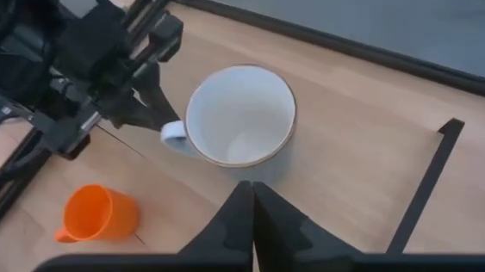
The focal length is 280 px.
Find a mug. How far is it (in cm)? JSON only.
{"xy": [99, 215], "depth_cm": 49.3}
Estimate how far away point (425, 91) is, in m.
0.461
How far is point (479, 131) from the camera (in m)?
0.418
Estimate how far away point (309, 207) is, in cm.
29.9
